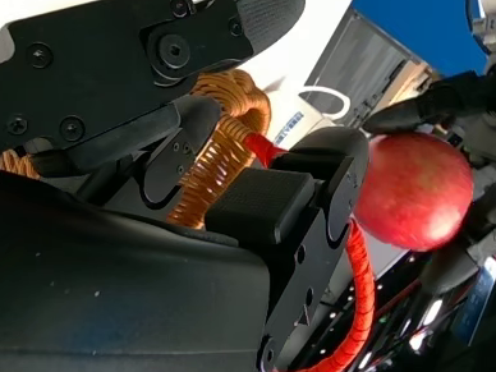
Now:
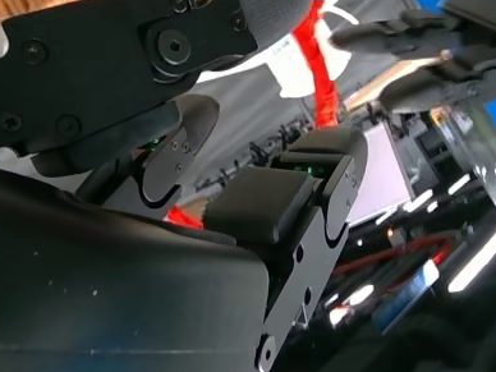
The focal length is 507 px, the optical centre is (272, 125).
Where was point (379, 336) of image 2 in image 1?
[466, 349]
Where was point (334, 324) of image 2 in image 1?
[417, 349]
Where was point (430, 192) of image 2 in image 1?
hidden
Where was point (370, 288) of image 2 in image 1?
[438, 303]
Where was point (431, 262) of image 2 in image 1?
[489, 258]
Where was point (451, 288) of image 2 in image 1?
out of view
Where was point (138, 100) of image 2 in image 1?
on the gripper
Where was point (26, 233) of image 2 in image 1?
on the gripper
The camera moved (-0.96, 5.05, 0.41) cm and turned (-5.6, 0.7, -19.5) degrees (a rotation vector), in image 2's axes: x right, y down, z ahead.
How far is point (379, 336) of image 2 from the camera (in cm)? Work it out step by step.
Same point in image 1: (466, 349)
Lens distortion: small
Without the rotation = (466, 349) rotated by (5.6, -0.7, 19.5) degrees = (377, 340)
Disparity in y = 340 - 336 = 4 px, too small to triangulate
Depth ~ 420.7 cm
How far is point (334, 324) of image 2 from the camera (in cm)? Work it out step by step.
Same point in image 1: (417, 349)
Lens distortion: small
Without the rotation = (417, 349) rotated by (5.6, -0.7, 19.5) degrees = (333, 325)
Disparity in x = 333 - 334 = -1 px, too small to triangulate
Depth ~ 466.2 cm
